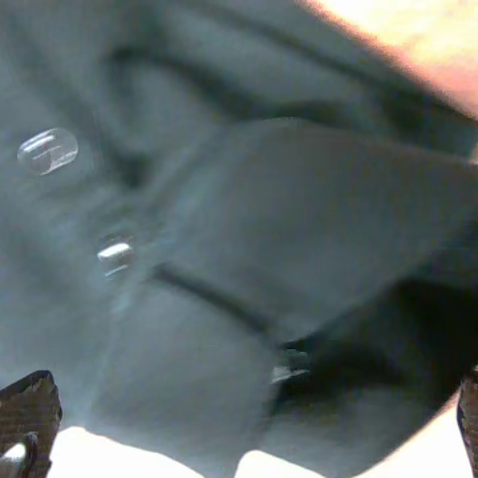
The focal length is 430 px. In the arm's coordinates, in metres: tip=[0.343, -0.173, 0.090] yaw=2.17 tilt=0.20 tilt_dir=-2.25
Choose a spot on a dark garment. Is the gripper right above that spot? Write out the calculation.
Dark garment: pixel (244, 271)
Spot straight below the gripper: (272, 267)
Offset right in the picture ≈ -0.012 m
Offset up in the picture ≈ -0.003 m
Picture right, in the arm's axes = (cos(yaw), sin(yaw)) = (cos(2.17), sin(2.17)) = (-0.564, 0.826)
Picture up, in the arm's axes = (-sin(yaw), cos(yaw)) = (-0.826, -0.564)
Move = offset right · picture right + offset up · picture up = -0.012 · (-0.564, 0.826) + (-0.003) · (-0.826, -0.564) = (0.009, -0.008) m
Target = tip + move = (0.343, -0.173) + (0.009, -0.008) = (0.352, -0.181) m
Length of the move = √(0.009² + (-0.008)²) = 0.012 m
Lined up (within 0.02 m)? 0.012 < 0.02, so yes
